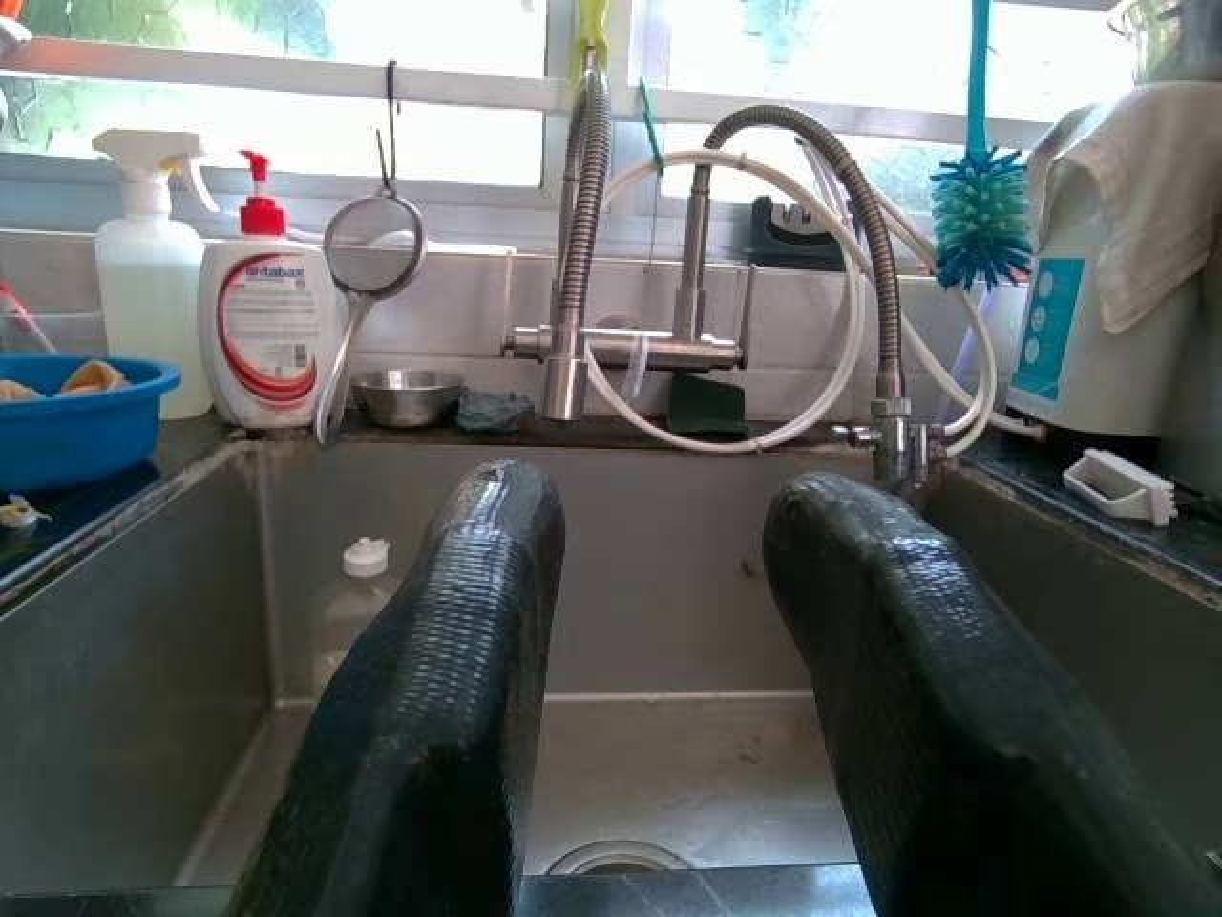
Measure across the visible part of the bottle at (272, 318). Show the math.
Actual span: about 15.7 cm
Opposite edges: (272, 199), (272, 426)
Apparent span = 426 - 199 = 227 px
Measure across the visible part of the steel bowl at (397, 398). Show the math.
Actual span: about 7.2 cm
Opposite edges: (356, 398), (457, 398)
Apparent span = 457 - 356 = 101 px
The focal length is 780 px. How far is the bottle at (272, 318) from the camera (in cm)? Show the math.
Distance from the camera = focal length * actual span / apparent span = 780 * 15.7 / 227 = 53.9 cm
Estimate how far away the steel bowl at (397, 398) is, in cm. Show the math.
Distance from the camera = focal length * actual span / apparent span = 780 * 7.2 / 101 = 55.6 cm
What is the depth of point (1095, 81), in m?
0.627
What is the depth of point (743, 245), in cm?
67.4
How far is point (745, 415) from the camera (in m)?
0.624
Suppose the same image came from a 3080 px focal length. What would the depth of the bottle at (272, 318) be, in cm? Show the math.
Distance from the camera = focal length * actual span / apparent span = 3080 * 15.7 / 227 = 213.0 cm
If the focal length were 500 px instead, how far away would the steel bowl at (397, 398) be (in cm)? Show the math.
Distance from the camera = focal length * actual span / apparent span = 500 * 7.2 / 101 = 35.6 cm
